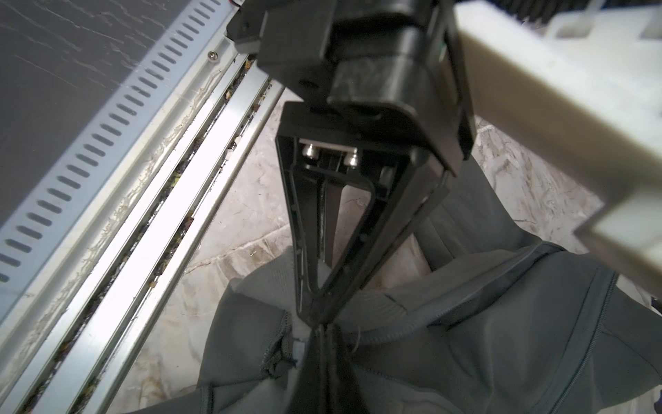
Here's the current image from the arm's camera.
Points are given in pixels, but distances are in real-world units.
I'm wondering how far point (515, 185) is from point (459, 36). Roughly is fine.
It comes to 40 cm.
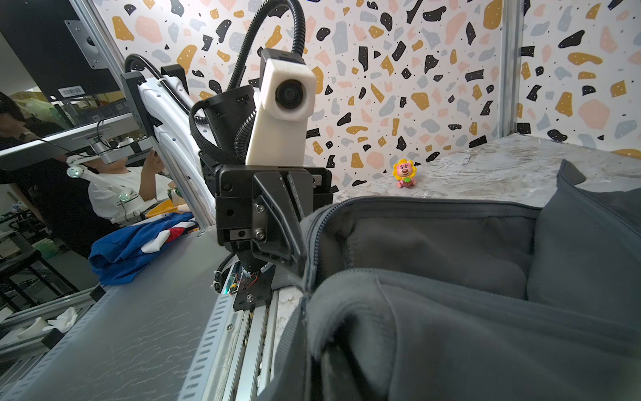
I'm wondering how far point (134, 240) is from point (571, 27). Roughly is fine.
It comes to 117 cm.
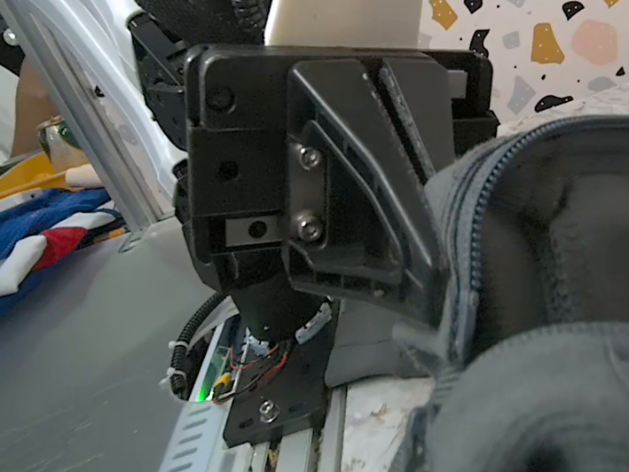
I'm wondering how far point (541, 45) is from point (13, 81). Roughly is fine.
It comes to 105 cm.
